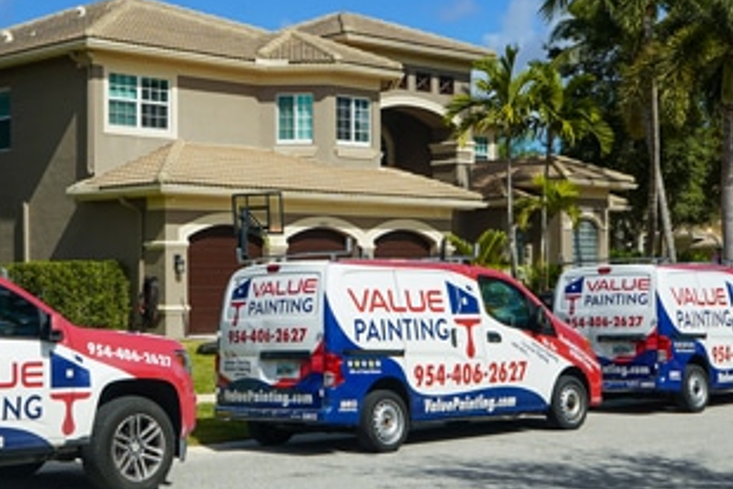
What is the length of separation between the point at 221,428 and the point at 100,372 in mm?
5209

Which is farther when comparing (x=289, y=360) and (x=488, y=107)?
(x=488, y=107)

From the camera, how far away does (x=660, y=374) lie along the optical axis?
17854mm

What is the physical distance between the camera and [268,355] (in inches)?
542

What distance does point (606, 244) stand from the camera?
1586 inches

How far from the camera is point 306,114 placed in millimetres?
32203

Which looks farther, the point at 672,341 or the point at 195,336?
the point at 195,336

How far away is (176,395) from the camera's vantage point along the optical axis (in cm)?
1123

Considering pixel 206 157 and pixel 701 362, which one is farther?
pixel 206 157

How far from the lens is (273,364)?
13733 mm

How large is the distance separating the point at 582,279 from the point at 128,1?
57.3 feet

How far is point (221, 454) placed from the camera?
13739 millimetres

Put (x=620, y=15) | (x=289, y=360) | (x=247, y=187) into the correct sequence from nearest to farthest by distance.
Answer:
(x=289, y=360)
(x=247, y=187)
(x=620, y=15)

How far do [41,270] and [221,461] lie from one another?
13.6 meters

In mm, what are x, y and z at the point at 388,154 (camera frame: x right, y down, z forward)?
(629, -2627, 39452)

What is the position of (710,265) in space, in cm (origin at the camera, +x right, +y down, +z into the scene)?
(484, 31, 1962)

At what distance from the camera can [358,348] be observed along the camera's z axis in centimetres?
1360

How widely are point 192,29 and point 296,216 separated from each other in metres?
5.68

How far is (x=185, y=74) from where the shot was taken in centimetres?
3012

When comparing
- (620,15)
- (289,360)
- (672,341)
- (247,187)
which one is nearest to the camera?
(289,360)

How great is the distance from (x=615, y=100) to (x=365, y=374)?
33424 millimetres

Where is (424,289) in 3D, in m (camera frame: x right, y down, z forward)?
(0.61, 0.48, 14.39)

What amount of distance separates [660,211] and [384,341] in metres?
24.0
